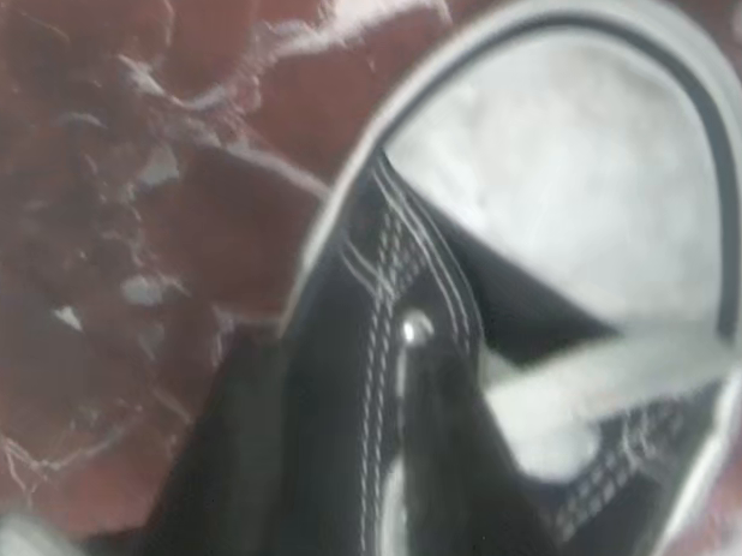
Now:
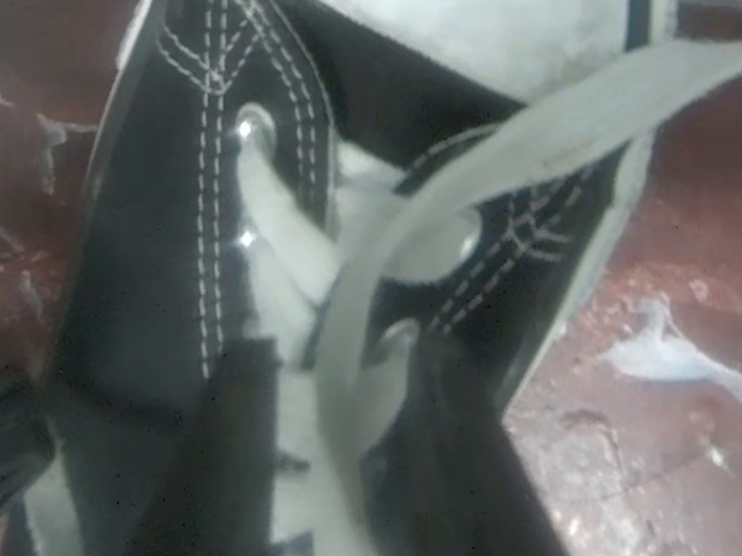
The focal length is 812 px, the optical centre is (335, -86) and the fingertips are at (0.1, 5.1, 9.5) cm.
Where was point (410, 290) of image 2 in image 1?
[539, 486]
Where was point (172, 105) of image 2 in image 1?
[349, 306]
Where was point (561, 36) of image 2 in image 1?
[668, 287]
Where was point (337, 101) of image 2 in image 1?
[486, 318]
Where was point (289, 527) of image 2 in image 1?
out of view
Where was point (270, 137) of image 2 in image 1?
[430, 342]
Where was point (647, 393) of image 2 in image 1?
out of view
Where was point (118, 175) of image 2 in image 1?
[302, 363]
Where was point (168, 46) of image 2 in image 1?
[350, 258]
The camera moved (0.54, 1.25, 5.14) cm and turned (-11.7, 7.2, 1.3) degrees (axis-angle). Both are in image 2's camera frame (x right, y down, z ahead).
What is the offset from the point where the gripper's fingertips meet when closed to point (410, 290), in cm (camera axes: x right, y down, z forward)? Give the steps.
Match in image 1: (539, 486)
Lens distortion: small, but non-square pixels can throw off triangulation
Depth: about 11.2 cm
Right of the camera: about 1.0 cm
Down from the camera: about 4.8 cm
Offset = (right, down, depth) - fingertips = (1.0, 4.8, 11.2) - (0.1, 5.1, 9.5) = (0.9, -0.3, 1.7) cm
Between the fingers? no
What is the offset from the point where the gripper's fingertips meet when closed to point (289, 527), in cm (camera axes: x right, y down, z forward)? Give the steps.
Match in image 1: out of view, so can't triangulate
Depth: about 10.6 cm
Right of the camera: about -0.6 cm
Down from the camera: about 7.5 cm
Offset = (right, down, depth) - fingertips = (-0.6, 7.5, 10.6) - (0.1, 5.1, 9.5) = (-0.7, 2.4, 1.1) cm
Between the fingers? no
